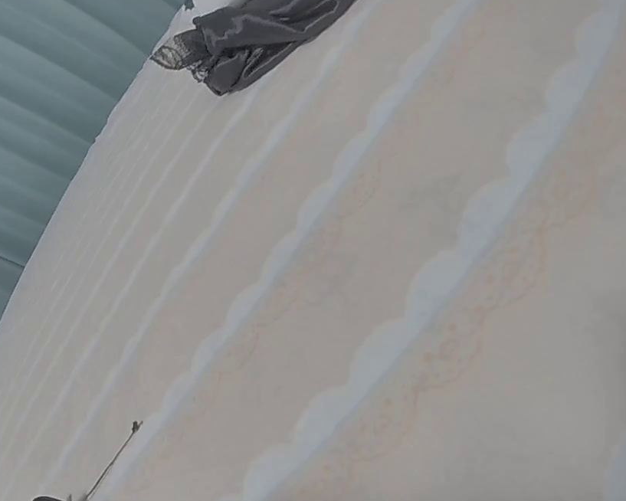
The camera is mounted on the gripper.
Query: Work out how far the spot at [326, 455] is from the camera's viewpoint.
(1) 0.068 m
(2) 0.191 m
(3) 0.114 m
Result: (3) 0.114 m
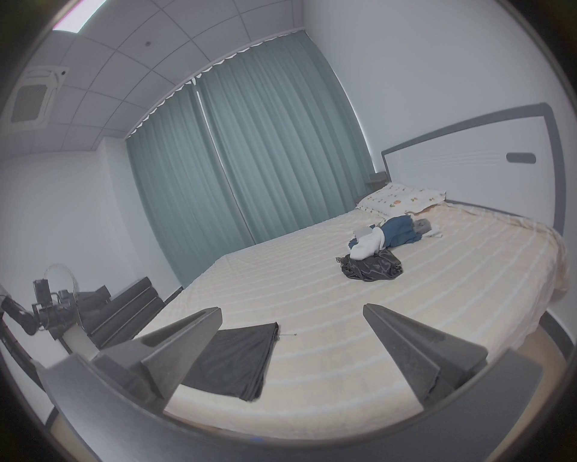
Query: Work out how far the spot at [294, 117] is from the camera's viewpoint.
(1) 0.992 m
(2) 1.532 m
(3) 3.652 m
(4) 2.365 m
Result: (2) 1.532 m
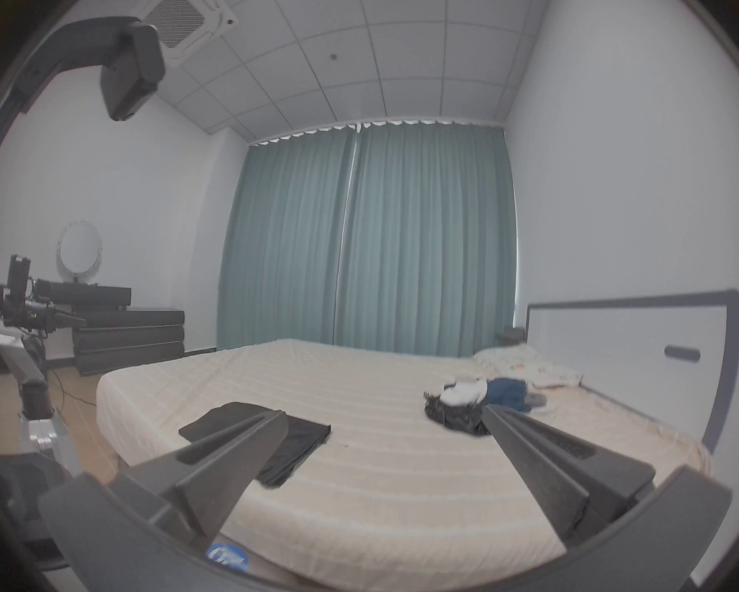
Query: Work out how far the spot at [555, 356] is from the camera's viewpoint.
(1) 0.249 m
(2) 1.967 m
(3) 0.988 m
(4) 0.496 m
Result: (3) 0.988 m
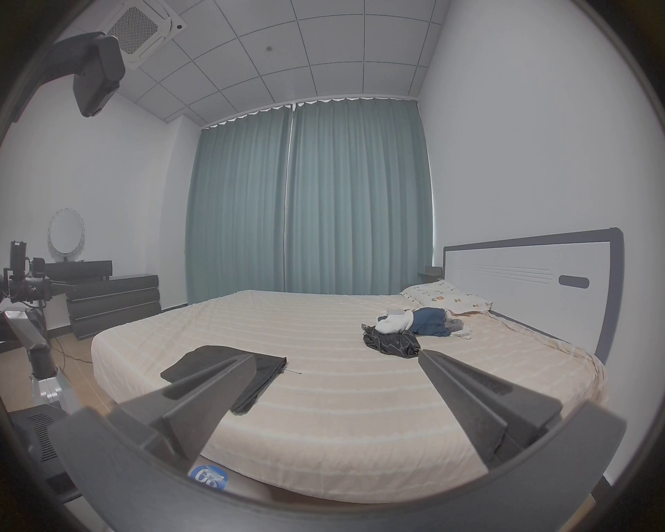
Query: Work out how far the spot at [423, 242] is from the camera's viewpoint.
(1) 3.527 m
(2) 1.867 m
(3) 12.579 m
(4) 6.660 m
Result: (2) 1.867 m
